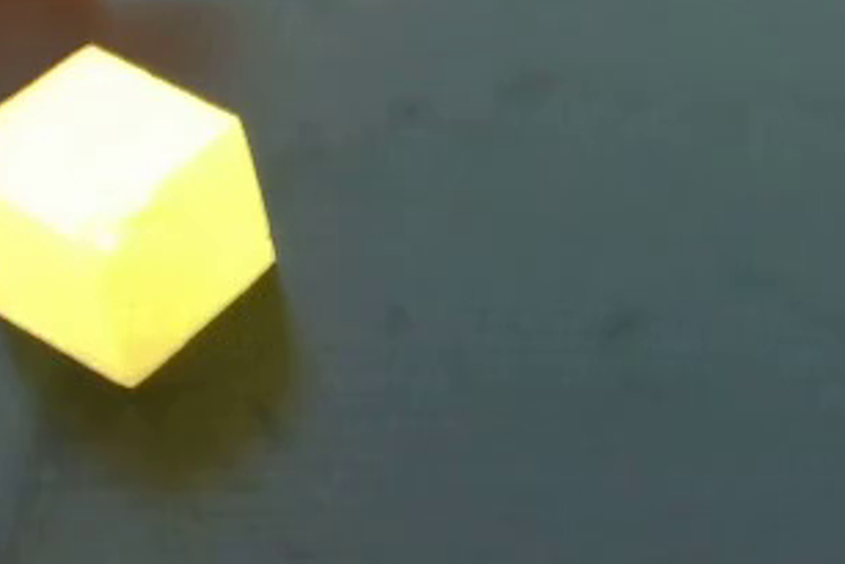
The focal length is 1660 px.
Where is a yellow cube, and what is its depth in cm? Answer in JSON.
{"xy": [103, 202], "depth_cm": 27.0}
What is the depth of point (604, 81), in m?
0.347
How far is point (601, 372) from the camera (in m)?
0.290
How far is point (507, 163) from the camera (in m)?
0.328
